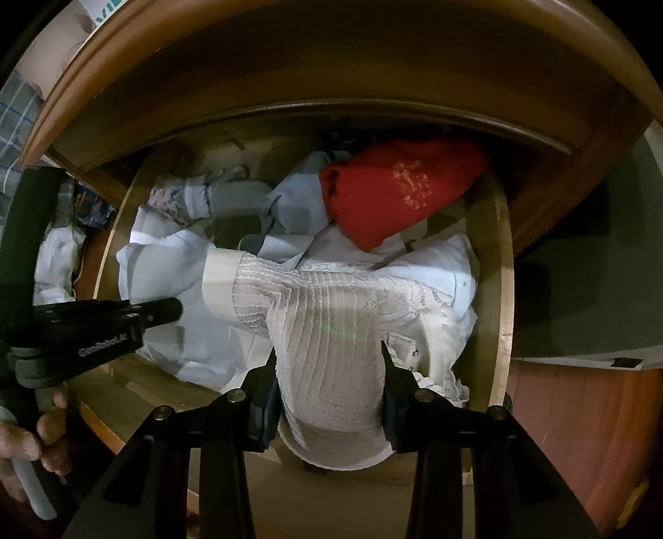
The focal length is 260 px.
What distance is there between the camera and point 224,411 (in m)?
0.068

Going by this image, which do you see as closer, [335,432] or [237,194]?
[335,432]

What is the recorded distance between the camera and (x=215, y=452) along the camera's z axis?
0.051 m

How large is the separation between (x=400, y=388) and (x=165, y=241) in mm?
194

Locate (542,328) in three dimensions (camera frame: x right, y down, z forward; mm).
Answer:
(262, 58, 231)

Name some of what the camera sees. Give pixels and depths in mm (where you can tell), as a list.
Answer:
- cream lace garment [331,331]
- red garment [394,191]: 151 mm

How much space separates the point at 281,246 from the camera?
18.1 cm

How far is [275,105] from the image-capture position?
94 mm

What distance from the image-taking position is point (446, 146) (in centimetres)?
14.5

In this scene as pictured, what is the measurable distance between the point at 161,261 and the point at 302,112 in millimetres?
151

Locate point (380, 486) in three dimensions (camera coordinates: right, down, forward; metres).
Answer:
(0.028, 0.113, 0.106)

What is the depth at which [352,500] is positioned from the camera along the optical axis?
0.302ft

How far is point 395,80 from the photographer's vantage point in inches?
2.81

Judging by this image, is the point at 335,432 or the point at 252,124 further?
the point at 252,124

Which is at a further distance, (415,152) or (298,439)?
(415,152)

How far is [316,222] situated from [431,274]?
89mm

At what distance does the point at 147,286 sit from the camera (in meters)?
0.168

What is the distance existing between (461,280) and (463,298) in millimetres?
12
